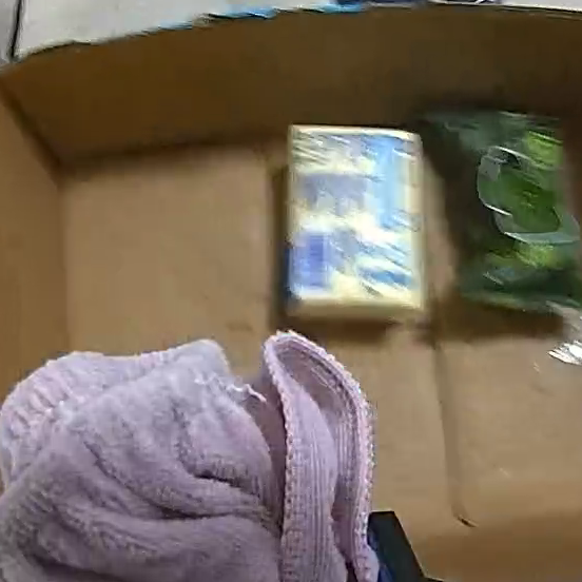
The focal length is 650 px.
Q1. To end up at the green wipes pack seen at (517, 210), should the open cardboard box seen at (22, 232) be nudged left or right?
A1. right

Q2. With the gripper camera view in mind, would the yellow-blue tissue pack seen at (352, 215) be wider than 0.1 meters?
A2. Nope

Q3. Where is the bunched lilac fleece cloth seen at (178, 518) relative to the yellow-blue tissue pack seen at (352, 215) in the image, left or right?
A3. left

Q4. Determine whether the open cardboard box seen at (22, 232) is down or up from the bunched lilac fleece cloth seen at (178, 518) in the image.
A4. up

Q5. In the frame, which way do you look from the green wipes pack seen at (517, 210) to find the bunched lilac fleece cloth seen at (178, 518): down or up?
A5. down

